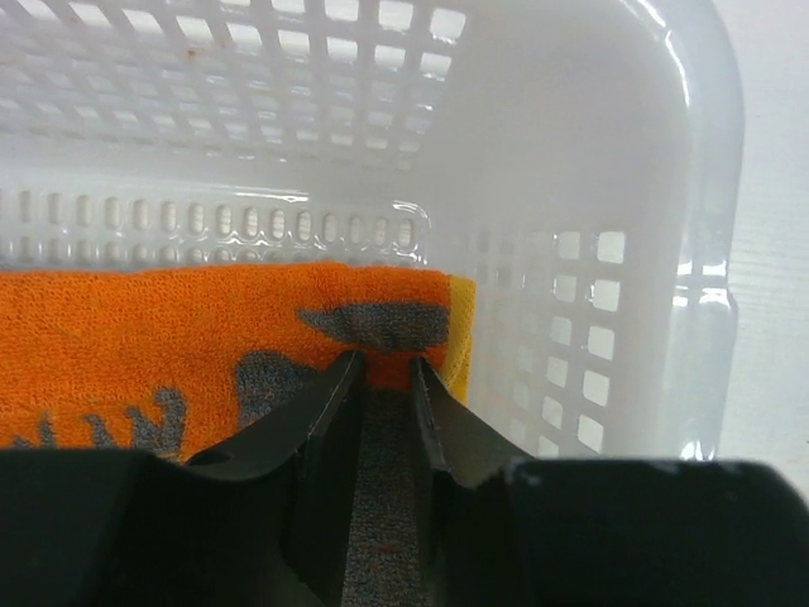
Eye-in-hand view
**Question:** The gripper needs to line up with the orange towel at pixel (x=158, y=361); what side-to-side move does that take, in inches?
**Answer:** 2.4 in to the left.

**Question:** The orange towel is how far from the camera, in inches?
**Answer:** About 5.4 in.

